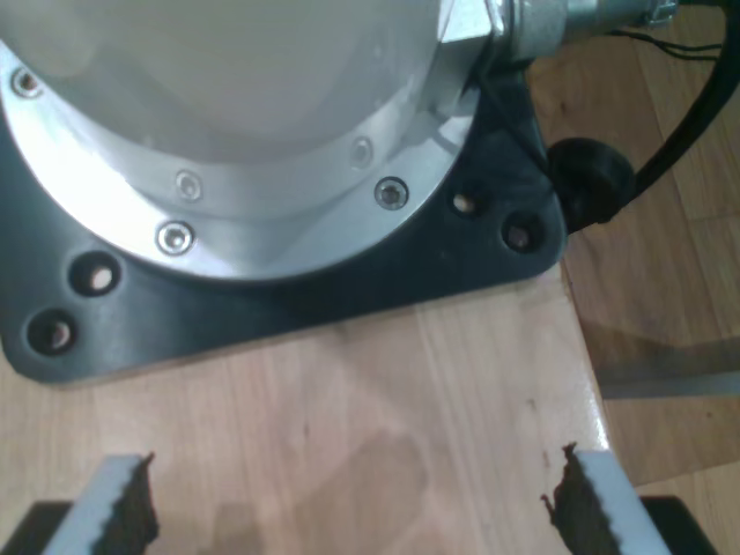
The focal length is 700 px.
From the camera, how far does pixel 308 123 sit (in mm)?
95

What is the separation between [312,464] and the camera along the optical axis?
18.1 cm

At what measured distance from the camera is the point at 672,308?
100.1 cm

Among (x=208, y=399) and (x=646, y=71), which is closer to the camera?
(x=208, y=399)

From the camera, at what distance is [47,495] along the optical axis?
0.571 ft

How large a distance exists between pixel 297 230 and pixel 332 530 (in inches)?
3.17

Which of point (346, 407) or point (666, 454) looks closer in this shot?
point (346, 407)

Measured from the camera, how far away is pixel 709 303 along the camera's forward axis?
100.5 centimetres

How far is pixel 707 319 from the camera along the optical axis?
3.281 feet

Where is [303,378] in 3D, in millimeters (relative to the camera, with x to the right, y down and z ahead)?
(-18, 25, 184)

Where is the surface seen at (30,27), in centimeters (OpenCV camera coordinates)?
(-3.5, -2.7, 7.4)

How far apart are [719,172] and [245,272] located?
1042 millimetres

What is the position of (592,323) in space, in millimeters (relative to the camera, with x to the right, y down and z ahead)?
(310, 56, 993)

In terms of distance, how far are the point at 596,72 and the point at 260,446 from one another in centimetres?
103.6

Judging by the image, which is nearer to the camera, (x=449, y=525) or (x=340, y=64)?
(x=340, y=64)

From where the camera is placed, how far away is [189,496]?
177mm

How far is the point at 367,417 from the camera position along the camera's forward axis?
0.184 meters

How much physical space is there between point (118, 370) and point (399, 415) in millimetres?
72

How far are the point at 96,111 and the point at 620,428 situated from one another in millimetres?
971

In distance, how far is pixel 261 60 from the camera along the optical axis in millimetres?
77

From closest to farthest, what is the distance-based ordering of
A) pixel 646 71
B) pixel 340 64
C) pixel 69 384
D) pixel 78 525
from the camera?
pixel 340 64, pixel 78 525, pixel 69 384, pixel 646 71

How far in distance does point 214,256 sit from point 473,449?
8.3cm

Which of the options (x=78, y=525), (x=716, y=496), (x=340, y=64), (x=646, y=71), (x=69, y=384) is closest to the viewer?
(x=340, y=64)
